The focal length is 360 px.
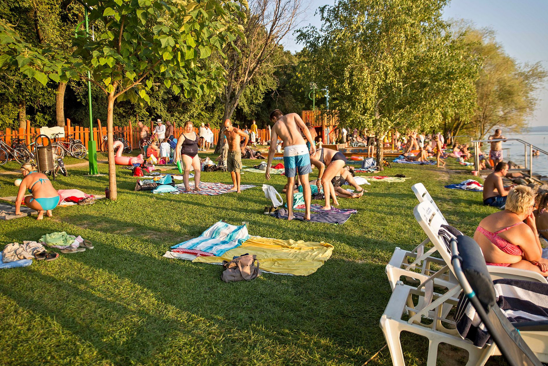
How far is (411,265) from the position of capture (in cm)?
367

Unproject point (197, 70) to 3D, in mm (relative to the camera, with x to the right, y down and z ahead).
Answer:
(-1635, -2411, 7735)

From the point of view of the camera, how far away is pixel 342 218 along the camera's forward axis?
6.77m

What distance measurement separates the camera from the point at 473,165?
17735 mm

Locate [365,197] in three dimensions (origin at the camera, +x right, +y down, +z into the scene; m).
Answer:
(2.33, 0.36, 9.15)

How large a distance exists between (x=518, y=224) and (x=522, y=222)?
0.07m

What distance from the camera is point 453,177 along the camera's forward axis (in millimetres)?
13776

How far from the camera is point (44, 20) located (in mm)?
16841

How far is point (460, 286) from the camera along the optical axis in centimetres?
215

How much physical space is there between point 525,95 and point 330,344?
122 feet

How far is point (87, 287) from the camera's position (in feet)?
12.9

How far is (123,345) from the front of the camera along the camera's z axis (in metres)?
2.91

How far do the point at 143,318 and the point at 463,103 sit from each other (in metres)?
17.4

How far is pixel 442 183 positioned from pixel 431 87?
410 cm

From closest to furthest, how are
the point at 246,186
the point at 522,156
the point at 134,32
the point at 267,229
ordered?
the point at 267,229 → the point at 134,32 → the point at 246,186 → the point at 522,156

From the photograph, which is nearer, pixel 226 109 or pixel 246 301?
pixel 246 301

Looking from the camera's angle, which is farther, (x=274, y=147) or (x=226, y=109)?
(x=226, y=109)

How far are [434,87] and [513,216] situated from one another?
11777 mm

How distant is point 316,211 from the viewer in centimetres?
751

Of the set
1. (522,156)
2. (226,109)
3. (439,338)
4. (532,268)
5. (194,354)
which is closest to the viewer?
(439,338)

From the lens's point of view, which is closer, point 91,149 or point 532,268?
point 532,268

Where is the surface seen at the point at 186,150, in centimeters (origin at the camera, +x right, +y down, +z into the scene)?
(-229, -86, 952)

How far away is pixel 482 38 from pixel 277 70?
764 inches
